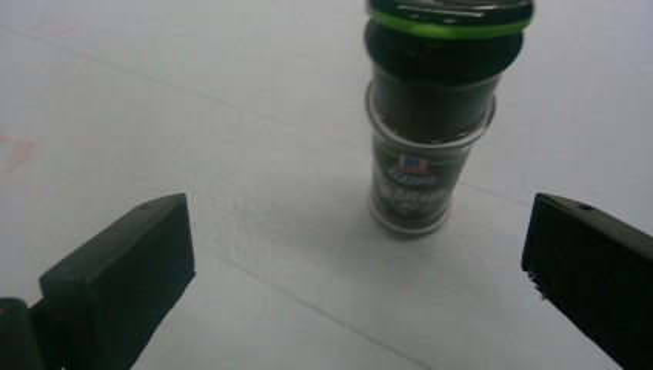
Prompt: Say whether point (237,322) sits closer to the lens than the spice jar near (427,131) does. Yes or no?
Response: No.

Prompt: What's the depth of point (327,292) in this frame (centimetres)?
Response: 16.2 cm.

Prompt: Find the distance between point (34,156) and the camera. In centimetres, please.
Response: 23.3 cm.

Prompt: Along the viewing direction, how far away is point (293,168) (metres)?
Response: 0.200 m.

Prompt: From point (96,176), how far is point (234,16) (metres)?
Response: 0.173 m.

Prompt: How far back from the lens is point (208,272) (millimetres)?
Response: 174 mm.

